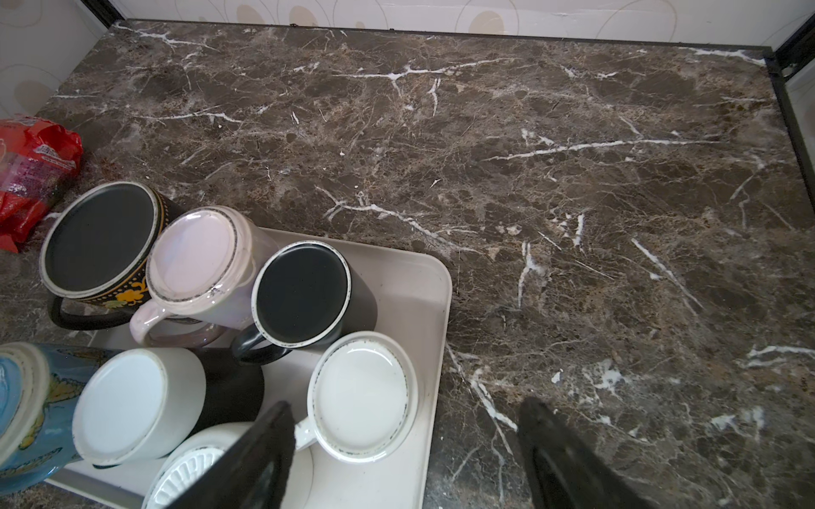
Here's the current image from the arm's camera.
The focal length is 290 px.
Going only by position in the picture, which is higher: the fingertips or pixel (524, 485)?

the fingertips

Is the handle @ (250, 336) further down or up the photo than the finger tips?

up

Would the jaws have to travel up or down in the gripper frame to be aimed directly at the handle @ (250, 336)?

down

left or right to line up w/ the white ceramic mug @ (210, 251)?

left

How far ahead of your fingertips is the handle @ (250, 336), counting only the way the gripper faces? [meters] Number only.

0.111

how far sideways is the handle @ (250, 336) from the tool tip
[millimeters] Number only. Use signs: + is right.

-121

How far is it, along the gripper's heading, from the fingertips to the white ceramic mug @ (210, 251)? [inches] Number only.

5.2

